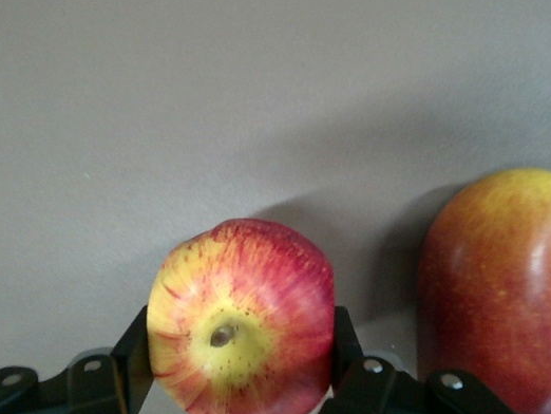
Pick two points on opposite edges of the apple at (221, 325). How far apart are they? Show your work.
Actual size ≈ 6.0 cm
Edge pixels: (147, 325), (333, 325)
Size in the image = 333 - 147 = 186 px
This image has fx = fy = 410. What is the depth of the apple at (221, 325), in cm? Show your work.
Depth = focal length × actual size / size in the image = 410 × 6.0 / 186 = 13.2 cm
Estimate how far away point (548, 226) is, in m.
0.15
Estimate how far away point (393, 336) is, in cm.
20.2
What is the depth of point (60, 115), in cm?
22.7
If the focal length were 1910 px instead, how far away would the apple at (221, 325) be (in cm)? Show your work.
Depth = focal length × actual size / size in the image = 1910 × 6.0 / 186 = 61.6 cm
